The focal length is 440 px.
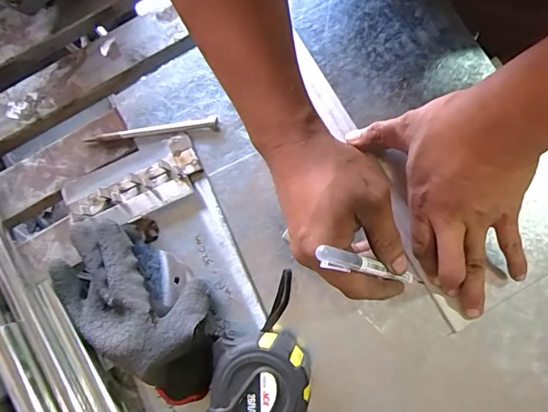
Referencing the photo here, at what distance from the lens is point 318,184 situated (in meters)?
0.319

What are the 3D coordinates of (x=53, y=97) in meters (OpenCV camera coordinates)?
(-0.227, -0.112, 0.473)

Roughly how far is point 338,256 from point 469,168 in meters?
0.125

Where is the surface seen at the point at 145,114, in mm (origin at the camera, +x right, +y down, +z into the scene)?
(-131, -93, 459)

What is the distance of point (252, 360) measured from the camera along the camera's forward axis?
0.366m

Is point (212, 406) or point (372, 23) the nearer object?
point (212, 406)

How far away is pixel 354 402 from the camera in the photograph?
404 millimetres

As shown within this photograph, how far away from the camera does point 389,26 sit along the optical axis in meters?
0.442

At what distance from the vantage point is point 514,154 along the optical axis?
31.4 cm

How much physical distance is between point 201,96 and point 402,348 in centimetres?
31.6

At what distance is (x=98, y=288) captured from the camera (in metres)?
0.402

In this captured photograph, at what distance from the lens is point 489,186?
0.325m

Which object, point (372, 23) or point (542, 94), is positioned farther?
point (372, 23)

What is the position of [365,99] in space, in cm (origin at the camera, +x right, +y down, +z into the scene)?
(9.2, -10.6, 43.7)

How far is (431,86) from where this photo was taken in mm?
432

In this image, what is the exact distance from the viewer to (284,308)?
0.410 metres

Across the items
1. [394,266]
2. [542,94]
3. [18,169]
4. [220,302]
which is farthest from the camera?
[18,169]

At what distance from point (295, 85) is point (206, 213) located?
16.7 cm

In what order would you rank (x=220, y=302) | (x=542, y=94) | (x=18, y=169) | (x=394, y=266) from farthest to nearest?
(x=18, y=169) > (x=220, y=302) > (x=394, y=266) > (x=542, y=94)

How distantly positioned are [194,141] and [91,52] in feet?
0.487

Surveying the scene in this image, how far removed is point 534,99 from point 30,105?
46.7 cm

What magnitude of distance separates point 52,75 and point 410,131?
14.49 inches

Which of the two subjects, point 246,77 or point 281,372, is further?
point 281,372
